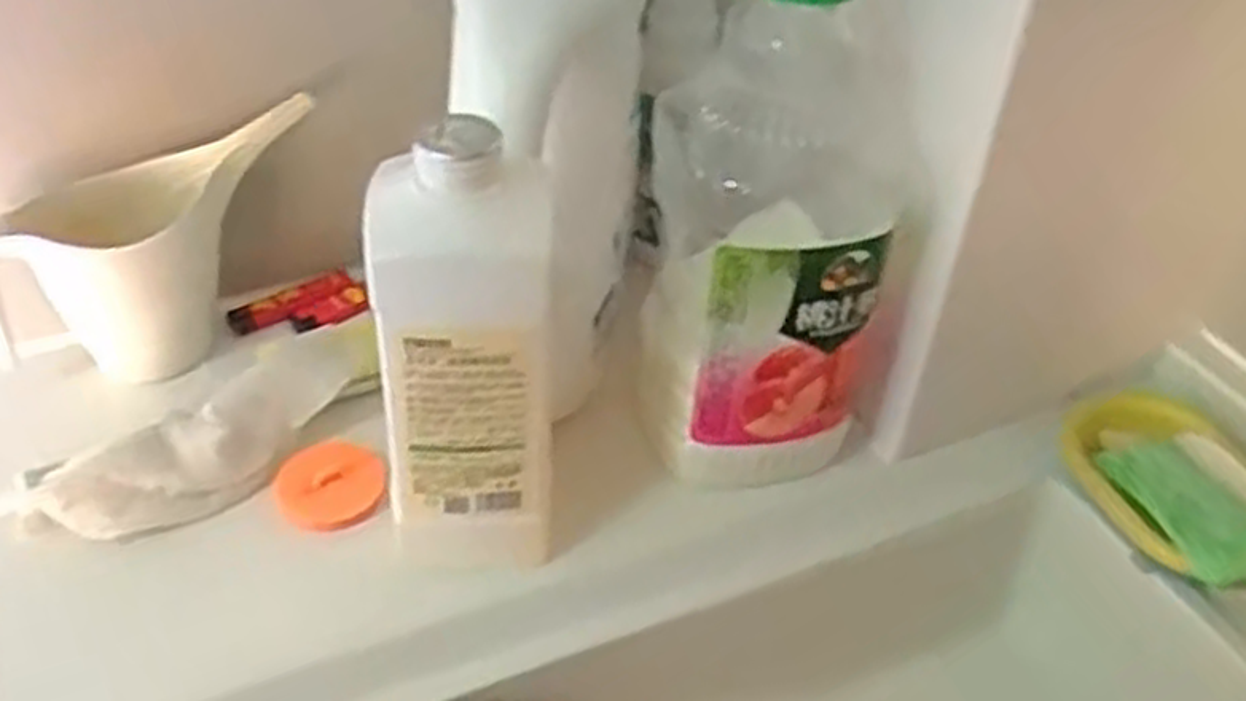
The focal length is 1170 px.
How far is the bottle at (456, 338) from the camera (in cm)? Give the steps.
Edges: (456, 114), (456, 566)
Actual size ≈ 21.2 cm
Size in the image = 566 - 114 = 452 px
Depth = focal length · actual size / size in the image = 1170 · 21.2 / 452 = 54.9 cm
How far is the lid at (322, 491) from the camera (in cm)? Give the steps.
Edges: (271, 485), (386, 485)
Actual size ≈ 6.1 cm
Size in the image = 386 - 271 = 115 px
Depth = focal length · actual size / size in the image = 1170 · 6.1 / 115 = 62.1 cm
